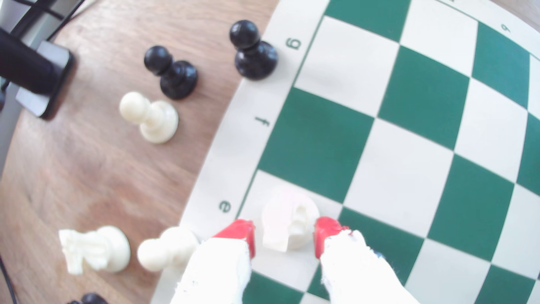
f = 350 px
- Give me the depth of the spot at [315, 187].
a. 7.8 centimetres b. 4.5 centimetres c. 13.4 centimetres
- c
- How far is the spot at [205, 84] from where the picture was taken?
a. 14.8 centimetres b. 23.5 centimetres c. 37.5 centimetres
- a
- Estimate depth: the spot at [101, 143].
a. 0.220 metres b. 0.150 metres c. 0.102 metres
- b
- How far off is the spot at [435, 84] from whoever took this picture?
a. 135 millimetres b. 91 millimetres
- a
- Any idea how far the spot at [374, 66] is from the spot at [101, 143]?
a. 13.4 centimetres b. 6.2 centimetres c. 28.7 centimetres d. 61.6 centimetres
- a
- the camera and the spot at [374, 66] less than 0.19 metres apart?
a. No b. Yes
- b
